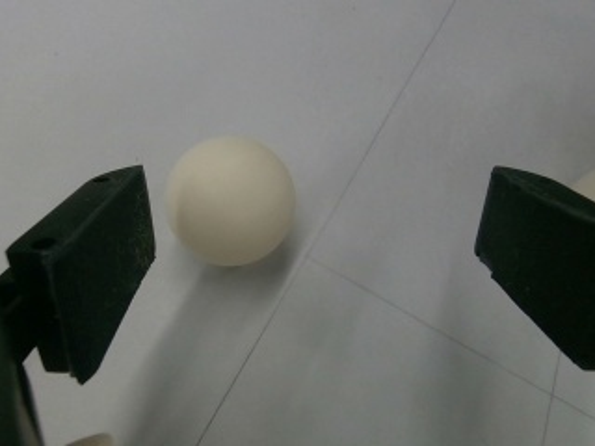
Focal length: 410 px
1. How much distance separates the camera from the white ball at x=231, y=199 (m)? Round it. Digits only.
0.11
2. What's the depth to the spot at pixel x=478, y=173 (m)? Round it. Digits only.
0.17
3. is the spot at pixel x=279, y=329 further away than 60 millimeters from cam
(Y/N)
Y.
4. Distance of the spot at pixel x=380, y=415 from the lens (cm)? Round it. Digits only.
12
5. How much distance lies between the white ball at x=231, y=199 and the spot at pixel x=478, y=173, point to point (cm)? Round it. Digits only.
11
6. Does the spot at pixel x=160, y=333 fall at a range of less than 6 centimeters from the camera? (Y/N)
N.
